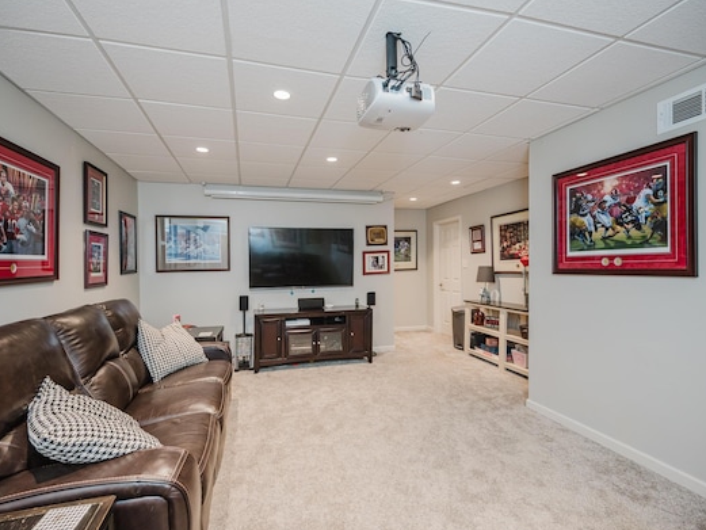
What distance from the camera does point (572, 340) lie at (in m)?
2.78

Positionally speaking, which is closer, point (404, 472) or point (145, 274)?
point (404, 472)

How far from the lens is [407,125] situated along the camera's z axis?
1769mm

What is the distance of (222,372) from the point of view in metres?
2.66

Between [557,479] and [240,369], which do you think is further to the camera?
[240,369]

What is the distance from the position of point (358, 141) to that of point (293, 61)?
1240mm

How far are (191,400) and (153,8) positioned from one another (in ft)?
6.44

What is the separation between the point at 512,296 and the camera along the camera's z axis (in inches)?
183

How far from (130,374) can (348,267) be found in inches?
122

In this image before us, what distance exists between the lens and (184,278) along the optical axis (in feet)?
14.5

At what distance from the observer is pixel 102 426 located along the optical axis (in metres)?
1.31

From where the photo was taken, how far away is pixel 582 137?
8.79 ft

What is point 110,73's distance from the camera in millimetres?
1904

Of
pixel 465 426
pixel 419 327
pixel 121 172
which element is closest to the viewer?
pixel 465 426

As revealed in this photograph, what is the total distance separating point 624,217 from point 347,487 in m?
2.45

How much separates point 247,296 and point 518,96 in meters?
3.62

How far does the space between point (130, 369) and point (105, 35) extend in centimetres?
192

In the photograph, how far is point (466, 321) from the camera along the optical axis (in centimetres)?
500

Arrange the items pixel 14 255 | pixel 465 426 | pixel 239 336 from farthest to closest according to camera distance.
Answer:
pixel 239 336
pixel 465 426
pixel 14 255

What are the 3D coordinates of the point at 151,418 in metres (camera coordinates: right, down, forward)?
(-1.11, 0.84, 1.89)

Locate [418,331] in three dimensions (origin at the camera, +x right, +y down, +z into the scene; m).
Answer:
(1.20, 1.24, 6.55)

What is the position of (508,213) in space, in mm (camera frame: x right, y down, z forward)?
(2015, -662, 4646)

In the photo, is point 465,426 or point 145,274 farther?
point 145,274
